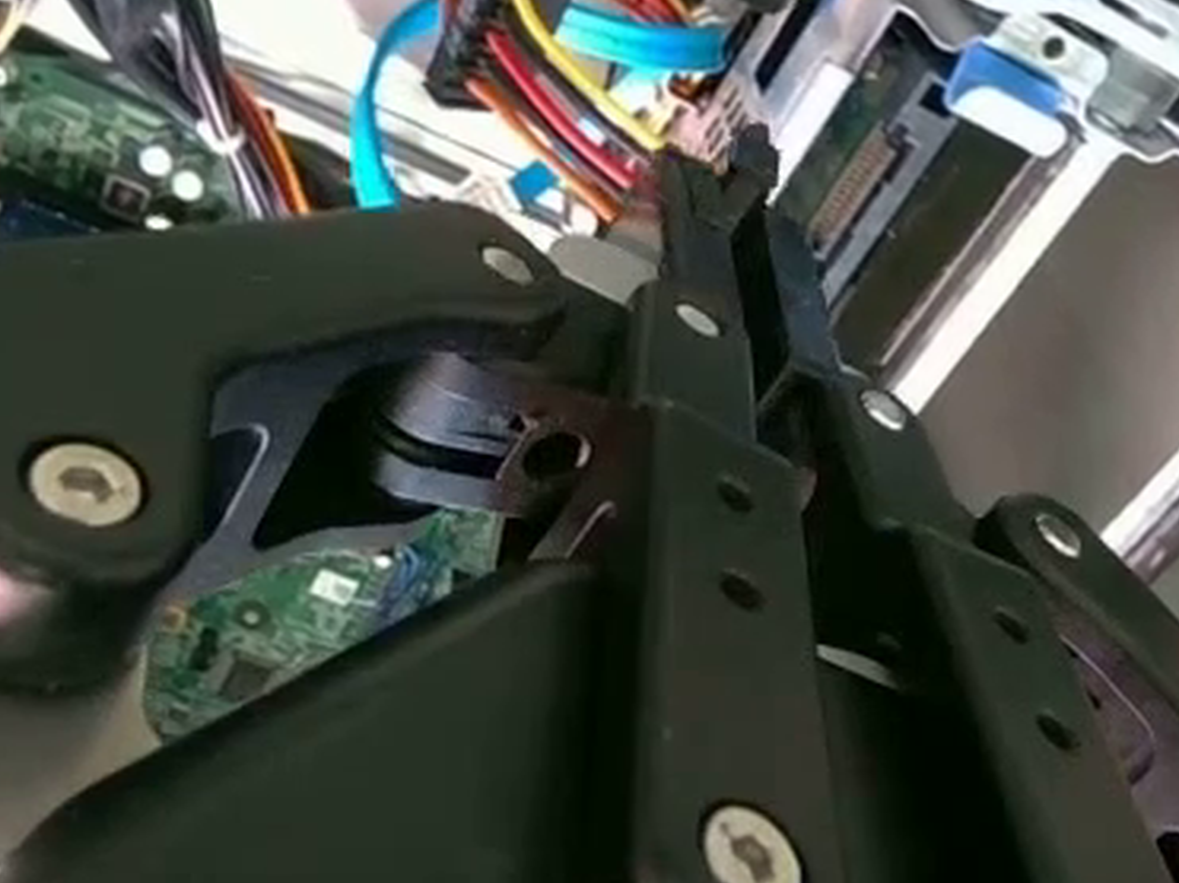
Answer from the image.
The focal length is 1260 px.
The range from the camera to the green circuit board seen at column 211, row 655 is 423 millimetres.
